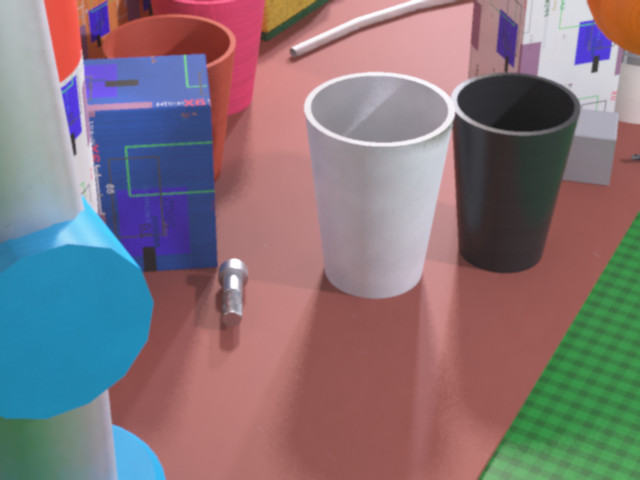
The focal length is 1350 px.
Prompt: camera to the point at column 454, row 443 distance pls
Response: about 610 mm

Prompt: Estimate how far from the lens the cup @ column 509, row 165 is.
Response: about 670 mm

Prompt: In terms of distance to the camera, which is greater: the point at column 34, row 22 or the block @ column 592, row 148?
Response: the block @ column 592, row 148

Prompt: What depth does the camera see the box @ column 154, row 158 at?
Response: about 676 mm

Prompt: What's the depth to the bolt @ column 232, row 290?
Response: about 683 mm

